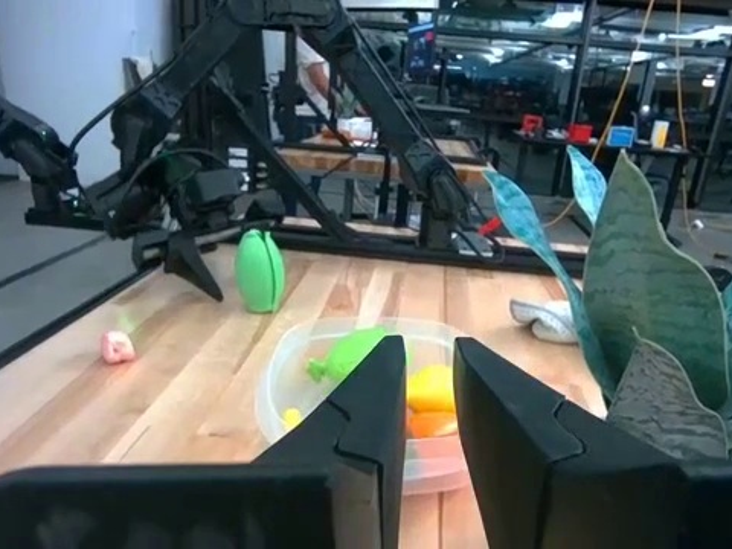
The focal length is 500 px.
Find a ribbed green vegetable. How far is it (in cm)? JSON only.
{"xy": [260, 270], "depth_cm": 51.9}
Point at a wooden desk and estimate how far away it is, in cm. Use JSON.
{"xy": [109, 443], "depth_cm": 34.2}
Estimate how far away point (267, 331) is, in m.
0.504
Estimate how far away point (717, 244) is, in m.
3.292
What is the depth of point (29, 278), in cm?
258.3
